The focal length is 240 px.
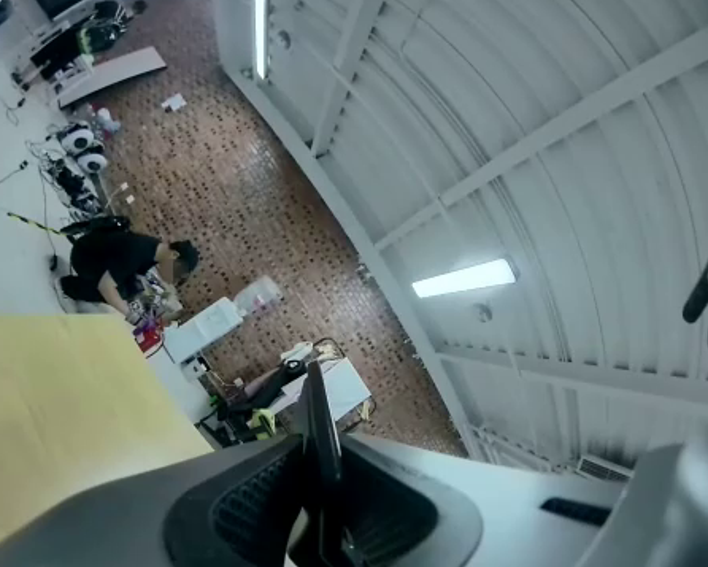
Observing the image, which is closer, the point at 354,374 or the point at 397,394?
the point at 354,374

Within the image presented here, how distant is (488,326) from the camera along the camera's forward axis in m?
2.511

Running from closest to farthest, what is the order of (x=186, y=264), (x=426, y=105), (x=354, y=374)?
1. (x=186, y=264)
2. (x=426, y=105)
3. (x=354, y=374)

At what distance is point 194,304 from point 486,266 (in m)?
2.855

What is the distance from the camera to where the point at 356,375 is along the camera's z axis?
2451mm

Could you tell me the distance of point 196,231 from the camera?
2496 millimetres

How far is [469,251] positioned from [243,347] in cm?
252.4

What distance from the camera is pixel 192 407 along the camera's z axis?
5.932ft

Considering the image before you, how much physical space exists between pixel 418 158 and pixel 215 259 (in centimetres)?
238.8

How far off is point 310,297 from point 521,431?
3.322 meters

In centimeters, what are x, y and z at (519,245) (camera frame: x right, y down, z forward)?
(130.8, -32.3, 177.8)

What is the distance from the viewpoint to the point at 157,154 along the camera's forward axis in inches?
95.92

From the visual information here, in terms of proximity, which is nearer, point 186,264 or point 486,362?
point 186,264

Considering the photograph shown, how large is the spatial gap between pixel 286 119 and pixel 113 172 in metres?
2.527

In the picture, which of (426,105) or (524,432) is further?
(524,432)

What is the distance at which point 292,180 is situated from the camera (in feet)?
9.778

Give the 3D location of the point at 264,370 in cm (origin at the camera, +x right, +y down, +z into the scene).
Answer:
(-102.2, 100.5, 251.9)

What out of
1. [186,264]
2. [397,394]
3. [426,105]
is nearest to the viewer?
[186,264]

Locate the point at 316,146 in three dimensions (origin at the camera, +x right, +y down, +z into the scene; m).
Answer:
(-0.435, -1.795, 2.964)

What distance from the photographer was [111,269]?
989mm

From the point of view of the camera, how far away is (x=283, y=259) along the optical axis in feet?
9.138

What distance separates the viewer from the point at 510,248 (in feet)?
6.130

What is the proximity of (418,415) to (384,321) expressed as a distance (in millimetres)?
1442
